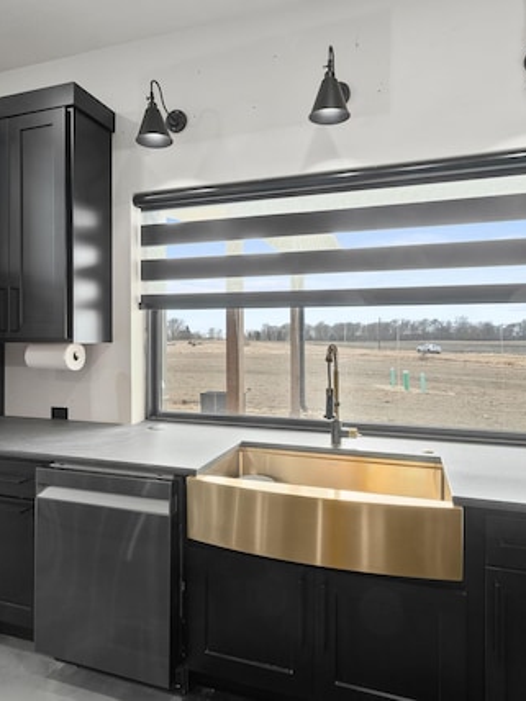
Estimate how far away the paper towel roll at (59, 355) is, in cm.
276.6
